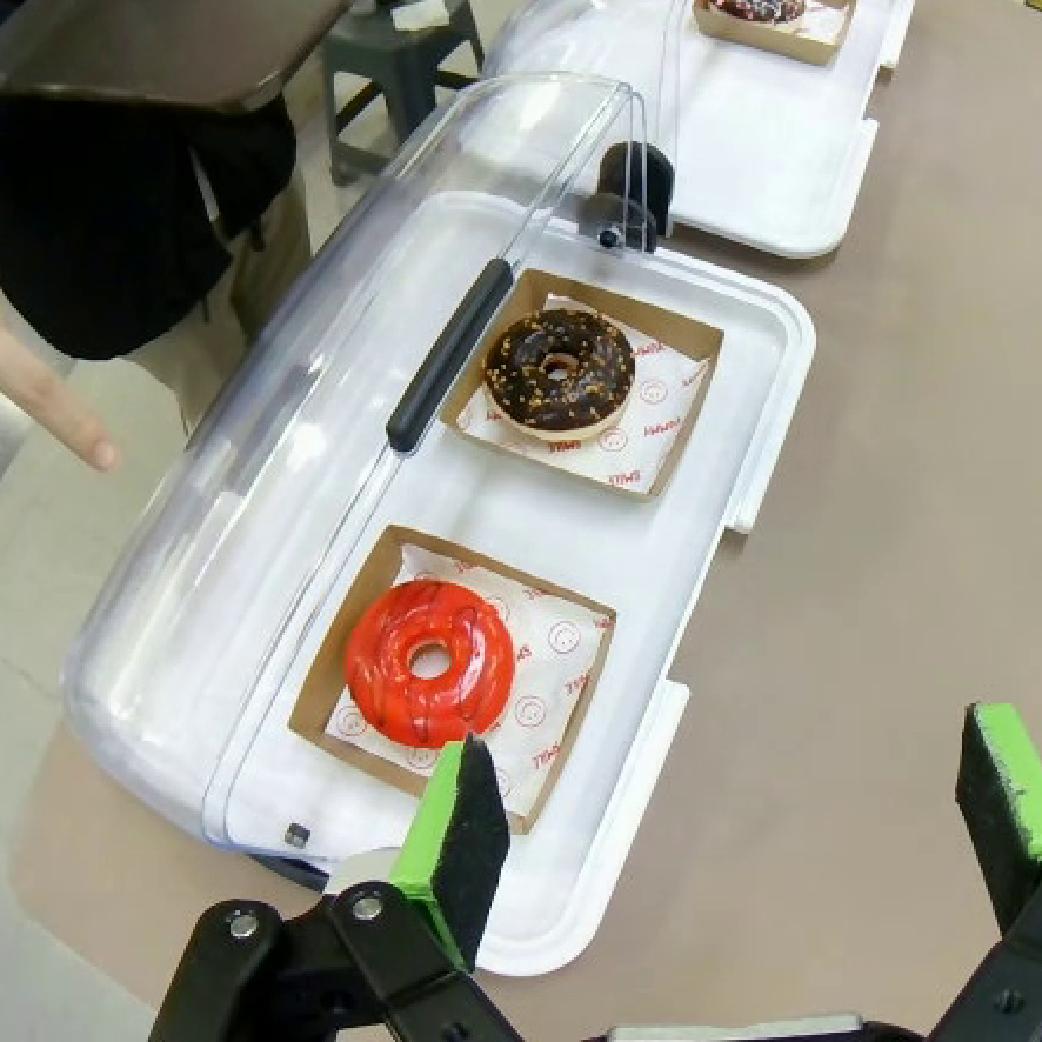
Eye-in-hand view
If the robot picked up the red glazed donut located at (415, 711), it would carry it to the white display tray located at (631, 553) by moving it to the right in the frame.
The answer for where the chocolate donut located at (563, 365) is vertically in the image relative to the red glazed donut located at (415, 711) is up.
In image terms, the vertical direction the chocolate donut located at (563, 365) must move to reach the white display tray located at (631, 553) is down.
